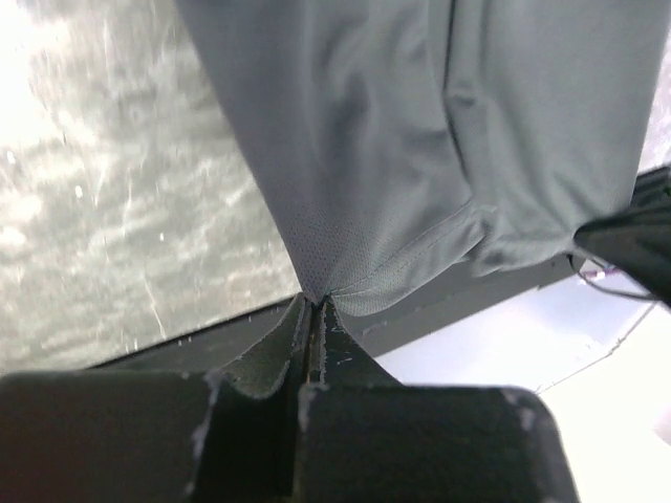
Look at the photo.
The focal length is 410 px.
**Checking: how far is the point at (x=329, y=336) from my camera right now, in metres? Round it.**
0.10 m.

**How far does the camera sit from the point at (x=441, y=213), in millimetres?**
239 mm.

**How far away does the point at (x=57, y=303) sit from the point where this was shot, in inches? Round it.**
8 in.

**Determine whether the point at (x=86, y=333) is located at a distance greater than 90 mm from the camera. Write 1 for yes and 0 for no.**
1

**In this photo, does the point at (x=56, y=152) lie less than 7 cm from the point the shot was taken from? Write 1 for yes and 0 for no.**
0

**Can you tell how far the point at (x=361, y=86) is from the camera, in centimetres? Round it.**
19 cm.

